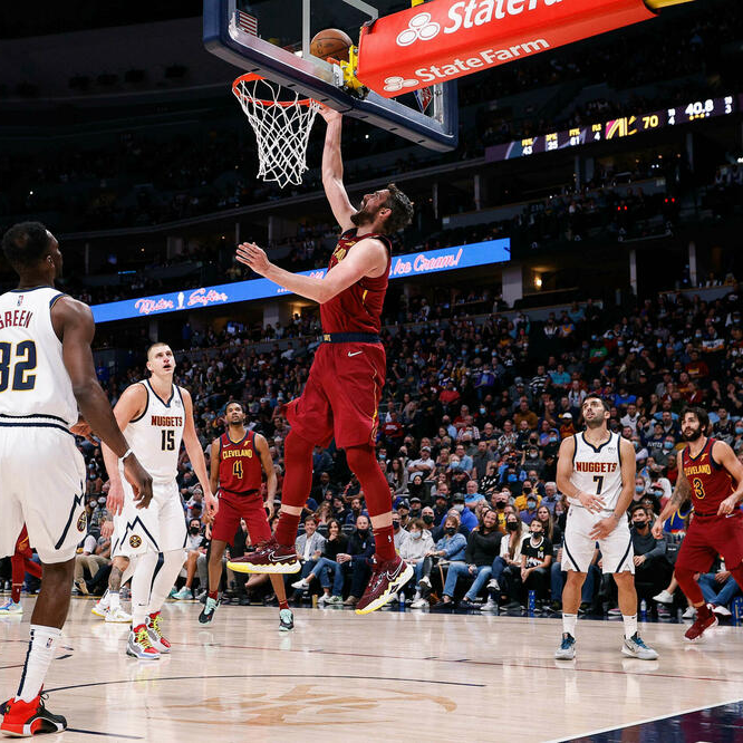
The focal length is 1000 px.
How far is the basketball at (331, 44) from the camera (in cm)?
776.6
